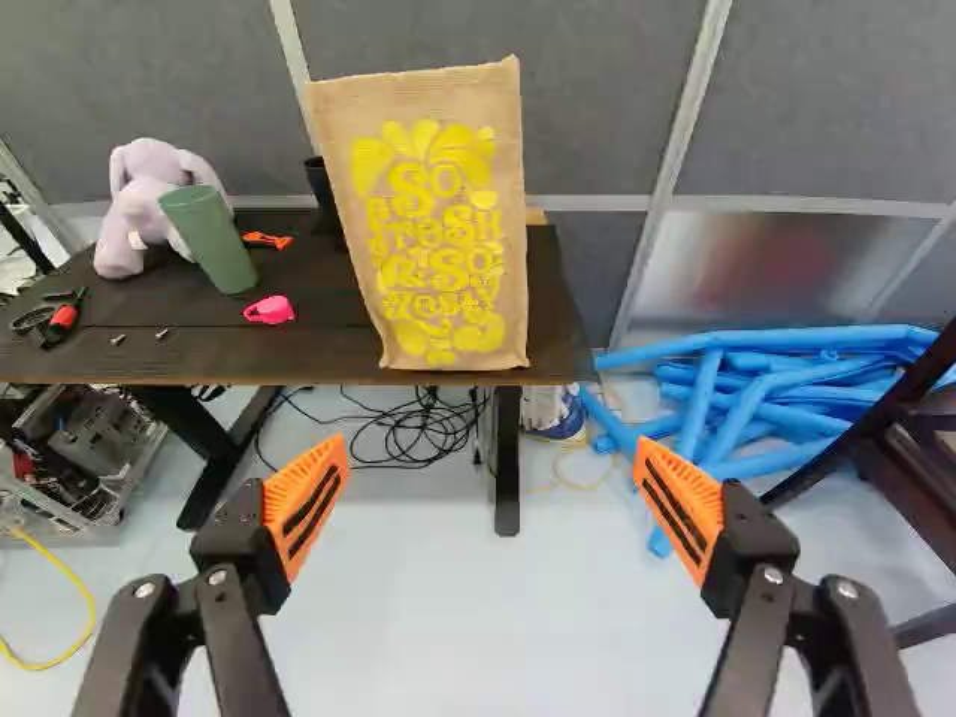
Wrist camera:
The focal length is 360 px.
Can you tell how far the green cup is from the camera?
54.4cm.
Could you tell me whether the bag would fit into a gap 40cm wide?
yes
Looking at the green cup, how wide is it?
Around 7.8cm, I'd say.
